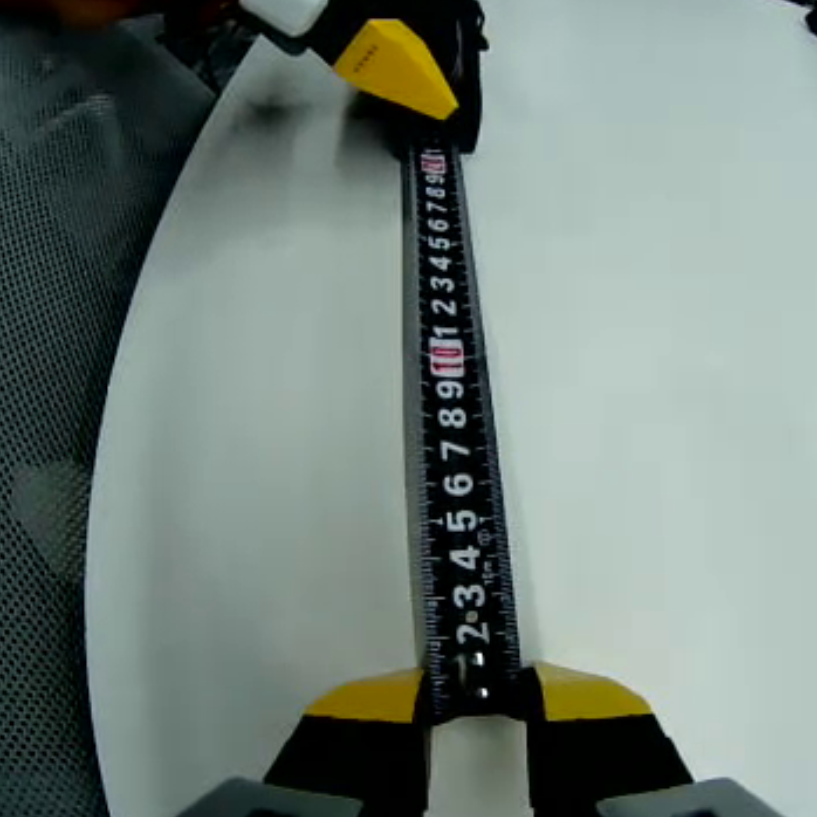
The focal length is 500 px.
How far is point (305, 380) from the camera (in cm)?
16.1
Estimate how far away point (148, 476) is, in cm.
15.1
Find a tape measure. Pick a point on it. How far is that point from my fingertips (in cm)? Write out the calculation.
Where the fingertips would meet: at (478, 663), depth ≈ 12.5 cm
Tape measure: at (462, 563), depth ≈ 12.4 cm
Ahead = object depth - fingertip depth = 12.4 - 12.5 = -0.1 cm
Right of the fingertips ≈ -0.5 cm
Down from the fingertips ≈ -3.0 cm
Distance = sqrt(ahead^2 + right^2 + down^2) = sqrt((-0.1)^2 + (-0.5)^2 + (-3.0)^2) = 3.0 cm
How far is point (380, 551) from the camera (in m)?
0.139
